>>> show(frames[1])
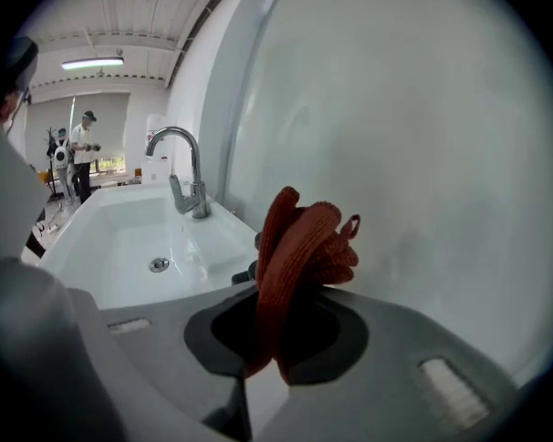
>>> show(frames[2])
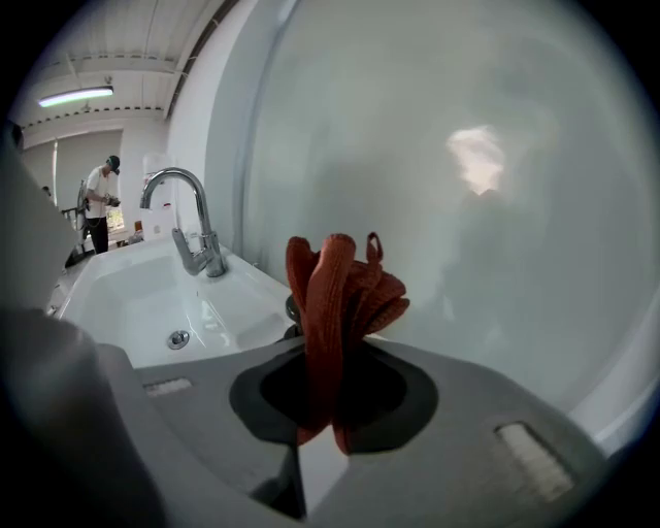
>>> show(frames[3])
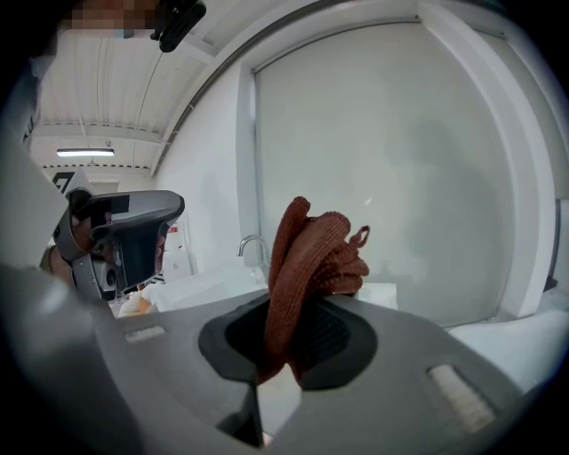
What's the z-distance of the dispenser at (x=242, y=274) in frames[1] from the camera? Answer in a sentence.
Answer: The camera is 17.6 cm from the dispenser at (x=242, y=274) in frames[1].
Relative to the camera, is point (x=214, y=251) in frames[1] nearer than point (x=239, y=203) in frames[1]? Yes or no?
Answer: Yes
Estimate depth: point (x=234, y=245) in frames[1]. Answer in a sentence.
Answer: That's 31.8 cm.
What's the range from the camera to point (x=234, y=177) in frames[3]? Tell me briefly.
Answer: 79.6 cm or so.
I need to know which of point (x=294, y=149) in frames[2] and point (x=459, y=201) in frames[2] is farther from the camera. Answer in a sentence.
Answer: I'd go with point (x=294, y=149) in frames[2].
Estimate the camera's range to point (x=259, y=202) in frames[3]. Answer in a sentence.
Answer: The camera is 90.8 cm from point (x=259, y=202) in frames[3].
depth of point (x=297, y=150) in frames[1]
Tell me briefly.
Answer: Approximately 36.5 cm.
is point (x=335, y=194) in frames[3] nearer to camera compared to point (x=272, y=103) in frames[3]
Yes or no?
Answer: Yes
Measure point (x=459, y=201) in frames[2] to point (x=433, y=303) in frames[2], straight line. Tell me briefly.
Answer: roughly 20.7 cm
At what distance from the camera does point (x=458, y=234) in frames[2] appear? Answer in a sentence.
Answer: The camera is 23.5 cm from point (x=458, y=234) in frames[2].
